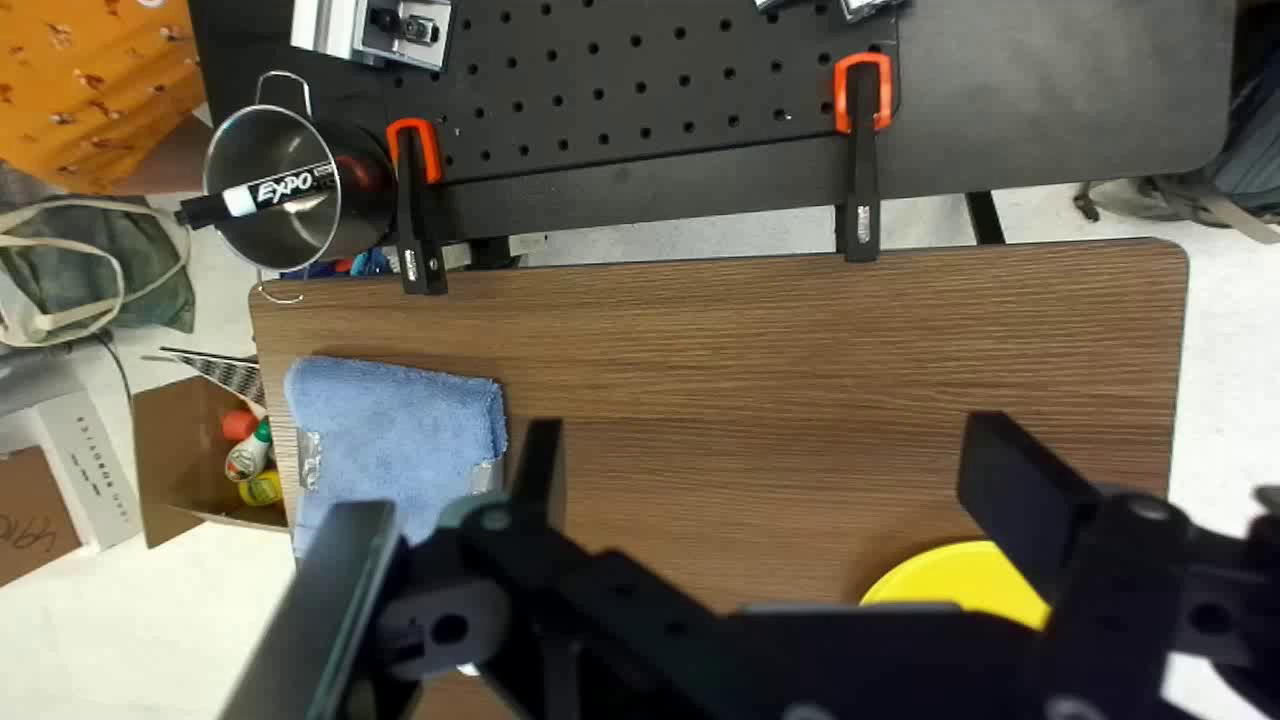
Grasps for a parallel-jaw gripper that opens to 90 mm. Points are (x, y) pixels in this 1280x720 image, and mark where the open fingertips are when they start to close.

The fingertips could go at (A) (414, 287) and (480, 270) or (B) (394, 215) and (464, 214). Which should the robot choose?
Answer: B

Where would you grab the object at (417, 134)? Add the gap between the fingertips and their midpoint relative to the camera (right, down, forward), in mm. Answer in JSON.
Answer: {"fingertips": [[394, 219], [460, 198]], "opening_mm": 48, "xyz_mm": [-136, -98, 466]}

